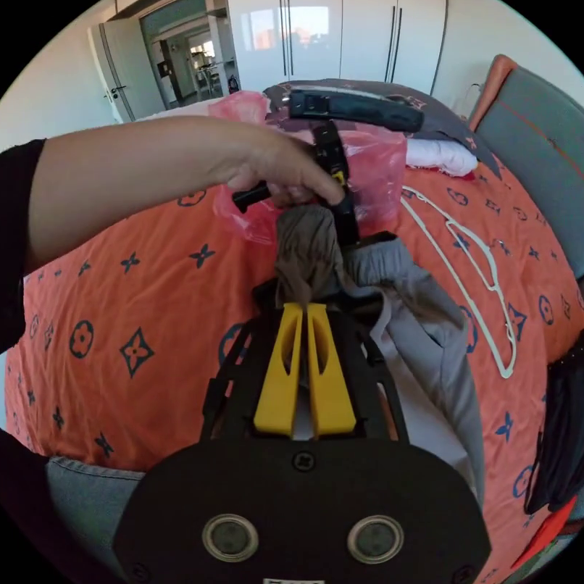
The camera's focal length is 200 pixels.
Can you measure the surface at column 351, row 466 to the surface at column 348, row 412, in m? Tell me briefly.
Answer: Best guess: 0.021 m.
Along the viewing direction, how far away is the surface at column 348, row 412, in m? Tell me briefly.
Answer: Roughly 0.059 m from the viewpoint.
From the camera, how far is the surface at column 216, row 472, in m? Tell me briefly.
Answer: About 0.038 m.
